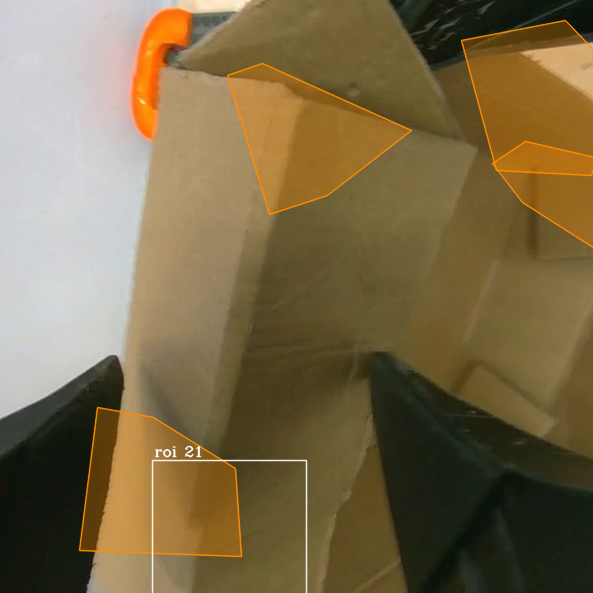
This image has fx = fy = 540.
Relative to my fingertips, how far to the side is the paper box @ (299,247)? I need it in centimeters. right: 1.0 centimeters
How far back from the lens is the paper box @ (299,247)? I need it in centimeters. 11.1 centimeters
